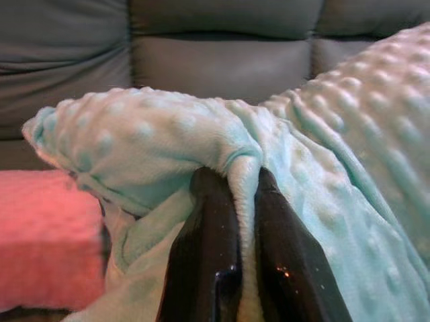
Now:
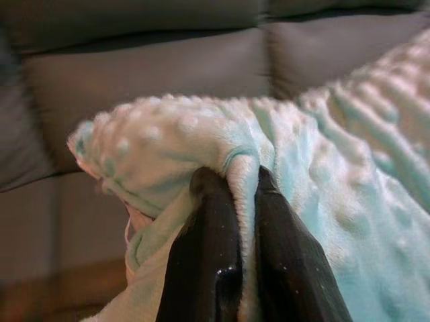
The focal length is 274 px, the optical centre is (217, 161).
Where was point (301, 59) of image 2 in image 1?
hidden
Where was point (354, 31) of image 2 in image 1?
hidden
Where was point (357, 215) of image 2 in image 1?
moved
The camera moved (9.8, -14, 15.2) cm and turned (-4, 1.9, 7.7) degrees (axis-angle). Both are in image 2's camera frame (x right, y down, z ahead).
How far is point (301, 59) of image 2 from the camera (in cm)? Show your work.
Same point in image 1: hidden, so can't triangulate
Depth ≈ 82.2 cm
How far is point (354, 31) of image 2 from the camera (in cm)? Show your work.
Same point in image 1: hidden, so can't triangulate
Depth ≈ 84.7 cm
